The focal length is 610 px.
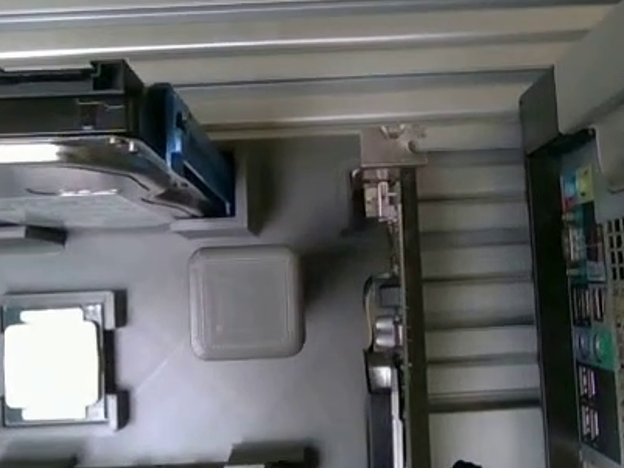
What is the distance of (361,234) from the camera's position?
0.296 metres

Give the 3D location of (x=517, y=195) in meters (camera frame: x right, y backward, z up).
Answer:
(0.102, -0.302, 0.019)

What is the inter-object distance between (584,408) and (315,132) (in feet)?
0.591

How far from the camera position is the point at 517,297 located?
29.8 cm

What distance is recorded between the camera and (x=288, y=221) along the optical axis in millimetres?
298

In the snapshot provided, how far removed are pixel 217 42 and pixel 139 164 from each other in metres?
0.166

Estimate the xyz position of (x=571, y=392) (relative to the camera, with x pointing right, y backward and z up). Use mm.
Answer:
(119, -275, -73)

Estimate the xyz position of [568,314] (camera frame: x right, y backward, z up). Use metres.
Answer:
(0.118, -0.277, -0.037)

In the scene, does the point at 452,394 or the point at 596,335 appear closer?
the point at 596,335

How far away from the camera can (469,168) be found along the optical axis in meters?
0.304

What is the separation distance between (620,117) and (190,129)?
15.5cm

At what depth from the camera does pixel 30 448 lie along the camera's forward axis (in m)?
0.287

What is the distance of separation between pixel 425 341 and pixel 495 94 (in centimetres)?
12.8

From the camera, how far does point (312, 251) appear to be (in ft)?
0.973

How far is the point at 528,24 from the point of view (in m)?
0.309

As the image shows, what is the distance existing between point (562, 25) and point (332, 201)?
148 millimetres

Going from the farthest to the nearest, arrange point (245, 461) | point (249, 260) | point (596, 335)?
point (245, 461) → point (596, 335) → point (249, 260)

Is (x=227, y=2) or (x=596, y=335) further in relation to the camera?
(x=227, y=2)

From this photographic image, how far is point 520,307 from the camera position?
0.297 meters

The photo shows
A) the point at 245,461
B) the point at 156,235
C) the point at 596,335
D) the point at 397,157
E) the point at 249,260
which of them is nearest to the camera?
the point at 249,260

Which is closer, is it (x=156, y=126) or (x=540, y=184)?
(x=156, y=126)

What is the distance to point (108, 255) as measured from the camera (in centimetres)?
29.6

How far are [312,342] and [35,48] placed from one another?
0.667 feet
